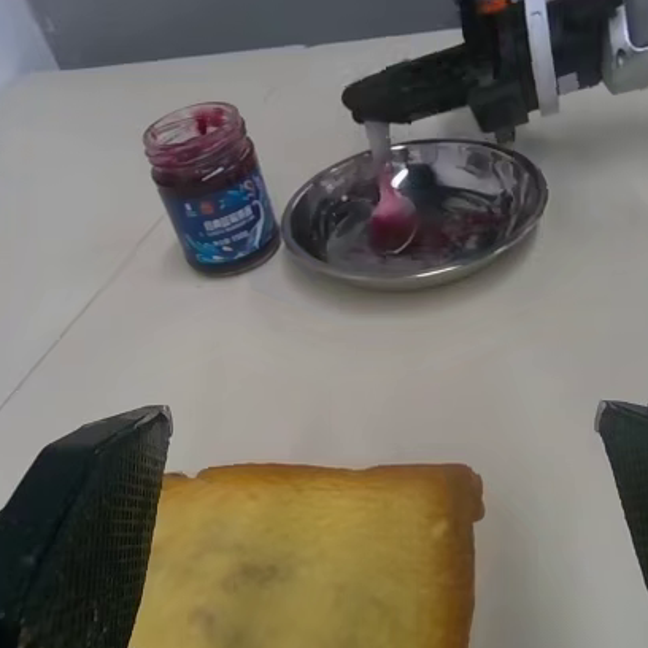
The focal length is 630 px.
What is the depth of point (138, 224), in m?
0.426
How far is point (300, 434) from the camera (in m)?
0.262
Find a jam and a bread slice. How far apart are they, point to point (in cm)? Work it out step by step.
Jam: at (199, 148), depth ≈ 30.6 cm
Bread slice: at (305, 613), depth ≈ 18.0 cm
Gap across the image ≈ 18.7 cm
Depth gap = 30.6 - 18.0 = 12.6 cm
Total distance = √(gap across the image² + depth gap²) = √(18.7² + 12.6²) = 22.5 cm
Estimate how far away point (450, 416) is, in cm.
25.2
